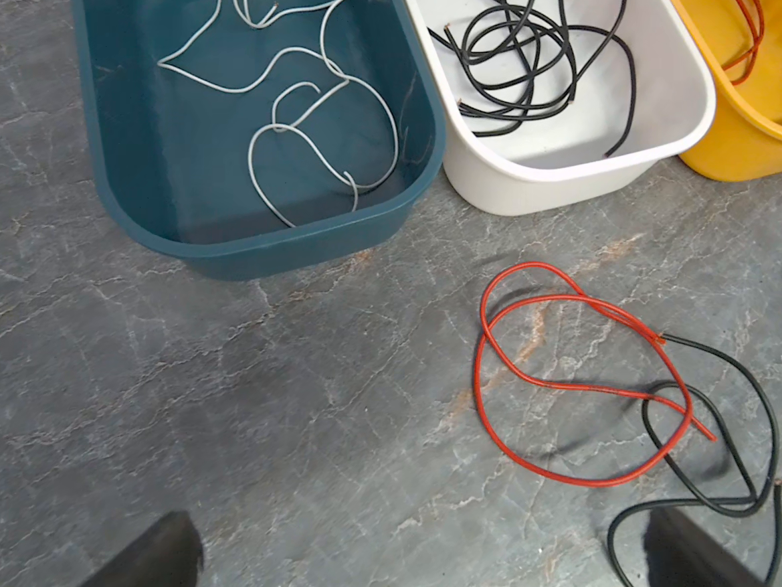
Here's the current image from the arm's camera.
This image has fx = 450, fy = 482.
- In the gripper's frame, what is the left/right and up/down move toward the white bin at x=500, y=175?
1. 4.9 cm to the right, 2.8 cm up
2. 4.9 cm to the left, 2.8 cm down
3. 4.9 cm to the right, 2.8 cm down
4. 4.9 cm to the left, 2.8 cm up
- 1
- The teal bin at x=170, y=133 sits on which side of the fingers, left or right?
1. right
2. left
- 2
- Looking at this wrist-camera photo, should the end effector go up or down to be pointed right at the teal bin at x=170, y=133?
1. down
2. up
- 2
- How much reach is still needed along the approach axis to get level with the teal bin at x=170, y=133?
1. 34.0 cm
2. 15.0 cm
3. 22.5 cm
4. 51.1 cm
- 3
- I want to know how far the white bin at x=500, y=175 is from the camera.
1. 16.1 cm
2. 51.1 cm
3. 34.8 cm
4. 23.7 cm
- 4
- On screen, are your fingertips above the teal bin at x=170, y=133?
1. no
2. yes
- 1
